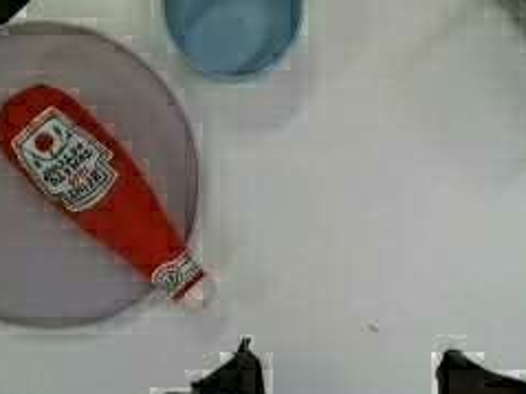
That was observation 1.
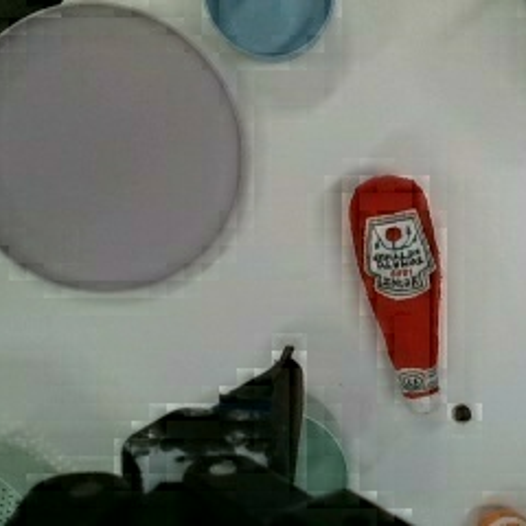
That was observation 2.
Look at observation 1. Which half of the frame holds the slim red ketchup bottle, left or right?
left
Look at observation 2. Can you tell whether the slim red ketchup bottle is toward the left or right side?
right
